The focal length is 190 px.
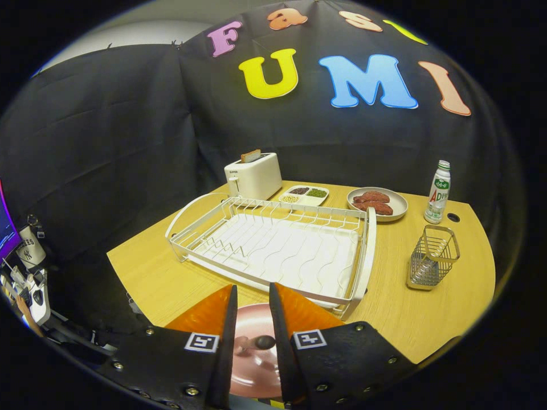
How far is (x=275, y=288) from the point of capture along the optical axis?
0.125 meters

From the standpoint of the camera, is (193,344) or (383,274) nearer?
(193,344)

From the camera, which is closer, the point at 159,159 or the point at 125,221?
the point at 125,221

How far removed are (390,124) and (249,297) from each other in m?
0.777

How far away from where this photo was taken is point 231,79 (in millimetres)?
740

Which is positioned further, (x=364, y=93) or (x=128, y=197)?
(x=128, y=197)

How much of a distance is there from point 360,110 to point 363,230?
54.6 centimetres

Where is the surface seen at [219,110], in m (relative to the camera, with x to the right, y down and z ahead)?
(-0.281, -0.602, 0.870)

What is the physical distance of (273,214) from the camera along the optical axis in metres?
0.574

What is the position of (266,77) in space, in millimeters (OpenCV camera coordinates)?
(-8, -683, 673)

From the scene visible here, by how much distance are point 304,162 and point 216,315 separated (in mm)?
801

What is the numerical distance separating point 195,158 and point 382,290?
3.815ft

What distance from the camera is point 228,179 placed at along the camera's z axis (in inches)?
24.38

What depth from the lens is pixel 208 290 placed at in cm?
30.9

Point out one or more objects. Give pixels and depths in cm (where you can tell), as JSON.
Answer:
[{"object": "dish rack", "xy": [276, 247], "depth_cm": 40.4}, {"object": "pink plate", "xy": [253, 364]}]

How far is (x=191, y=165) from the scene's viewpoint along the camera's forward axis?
1044 mm

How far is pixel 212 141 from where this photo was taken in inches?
39.20

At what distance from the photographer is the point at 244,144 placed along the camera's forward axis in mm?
912
